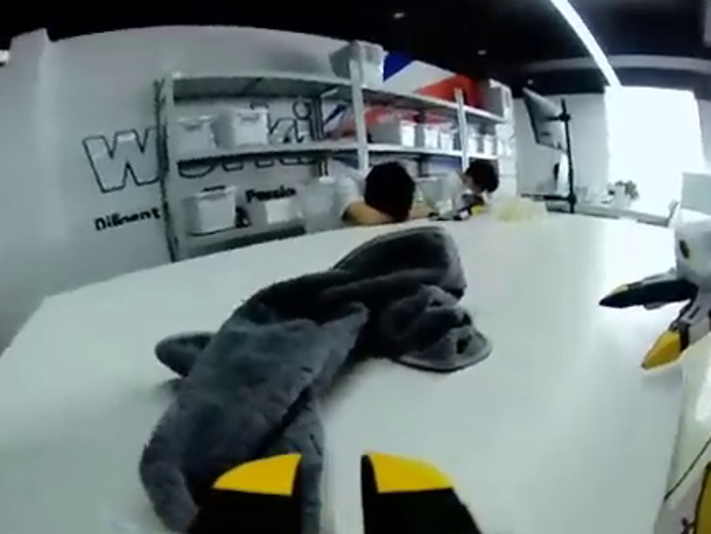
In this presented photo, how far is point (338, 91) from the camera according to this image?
2.941 meters

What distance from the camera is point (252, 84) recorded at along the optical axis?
2.378m

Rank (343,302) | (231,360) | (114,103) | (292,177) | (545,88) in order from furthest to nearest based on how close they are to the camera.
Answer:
(545,88)
(292,177)
(114,103)
(343,302)
(231,360)

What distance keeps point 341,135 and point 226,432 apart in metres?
3.357

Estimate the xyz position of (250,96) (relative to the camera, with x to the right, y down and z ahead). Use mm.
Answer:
(-871, -1460, 2604)

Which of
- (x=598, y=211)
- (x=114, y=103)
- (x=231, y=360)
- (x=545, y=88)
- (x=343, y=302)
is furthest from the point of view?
(x=545, y=88)

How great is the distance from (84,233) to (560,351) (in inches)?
103.36

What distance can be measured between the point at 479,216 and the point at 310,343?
1576mm

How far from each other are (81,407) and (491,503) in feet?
1.296

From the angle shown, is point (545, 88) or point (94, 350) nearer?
point (94, 350)

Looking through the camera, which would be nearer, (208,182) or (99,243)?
(99,243)

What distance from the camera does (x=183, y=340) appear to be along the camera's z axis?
321 mm

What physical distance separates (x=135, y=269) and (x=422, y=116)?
3512 millimetres

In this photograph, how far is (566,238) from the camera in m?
1.116

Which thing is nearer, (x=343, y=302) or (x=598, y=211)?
(x=343, y=302)

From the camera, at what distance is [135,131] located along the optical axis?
6.639 feet

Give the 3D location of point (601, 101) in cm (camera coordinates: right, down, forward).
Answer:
(406.0, -286.9, 421.7)

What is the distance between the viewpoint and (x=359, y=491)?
18.9 cm

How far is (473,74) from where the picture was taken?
15.176 ft

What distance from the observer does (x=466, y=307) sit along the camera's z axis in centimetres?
51.4

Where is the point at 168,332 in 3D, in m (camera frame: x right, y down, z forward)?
(-0.289, 0.095, 0.475)

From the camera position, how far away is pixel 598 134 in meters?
4.401

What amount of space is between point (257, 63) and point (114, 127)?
1.356m
